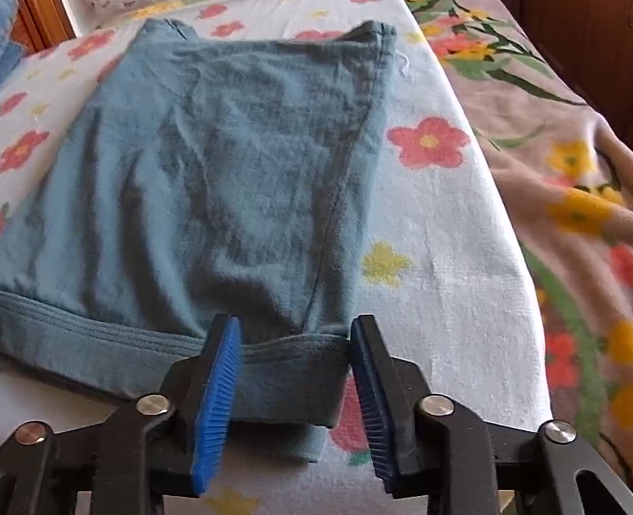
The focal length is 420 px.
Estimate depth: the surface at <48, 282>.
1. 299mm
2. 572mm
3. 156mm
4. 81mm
3
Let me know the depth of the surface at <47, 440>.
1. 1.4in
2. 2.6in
2
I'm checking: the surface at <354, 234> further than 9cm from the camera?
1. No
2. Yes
2
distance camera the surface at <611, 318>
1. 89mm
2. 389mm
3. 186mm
2
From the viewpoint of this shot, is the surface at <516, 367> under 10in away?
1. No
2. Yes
2
